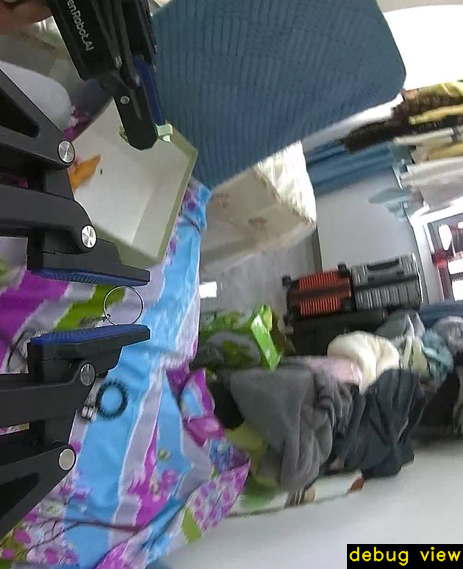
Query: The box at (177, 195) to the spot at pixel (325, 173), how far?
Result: 219 centimeters
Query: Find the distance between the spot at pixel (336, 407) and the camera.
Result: 64 centimeters
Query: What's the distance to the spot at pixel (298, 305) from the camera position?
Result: 165 centimeters
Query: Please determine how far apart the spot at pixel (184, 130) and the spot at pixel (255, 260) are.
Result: 114 centimeters
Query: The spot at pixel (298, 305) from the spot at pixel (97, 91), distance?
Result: 153 centimeters
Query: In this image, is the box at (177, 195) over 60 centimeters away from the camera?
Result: Nope
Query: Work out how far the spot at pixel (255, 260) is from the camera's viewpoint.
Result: 155 centimeters
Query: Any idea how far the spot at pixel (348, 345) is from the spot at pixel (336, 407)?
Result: 48 centimeters
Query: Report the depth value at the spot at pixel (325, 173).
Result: 220 centimeters
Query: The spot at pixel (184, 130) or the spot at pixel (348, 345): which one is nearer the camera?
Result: The spot at pixel (184, 130)
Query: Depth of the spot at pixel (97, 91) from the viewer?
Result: 32 centimeters
